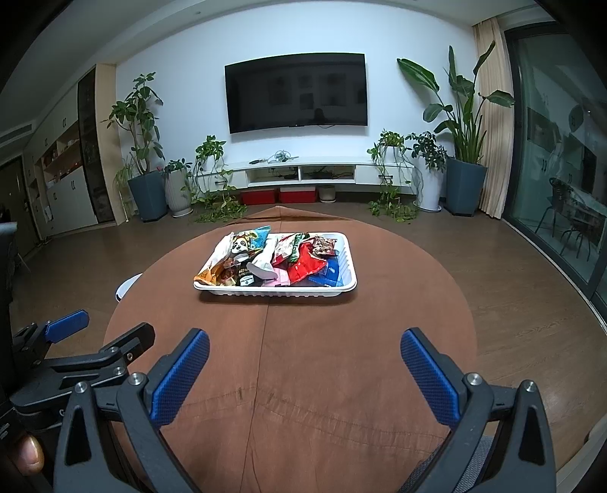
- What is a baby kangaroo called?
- A joey
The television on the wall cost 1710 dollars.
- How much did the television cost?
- The television cost 1710 dollars.
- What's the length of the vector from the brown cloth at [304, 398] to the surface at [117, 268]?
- 1999 mm.
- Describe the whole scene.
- A white tray of colourful packets sits on a round table with a brown cover, with black and blue grippers reaching in from the near side. Behind it is a living room with a wall-mounted TV, a low white cabinet and several potted plants. A glass door and a beige curtain are on the right.
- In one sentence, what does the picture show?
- The picture shows two grippers in front of a tray of wrapped snacks on a round table in a living room.
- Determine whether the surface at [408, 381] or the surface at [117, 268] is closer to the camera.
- The surface at [408, 381].
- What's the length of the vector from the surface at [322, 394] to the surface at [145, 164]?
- 2948 mm.
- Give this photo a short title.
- Snack tray on a brown table
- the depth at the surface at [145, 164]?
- 2085 mm.
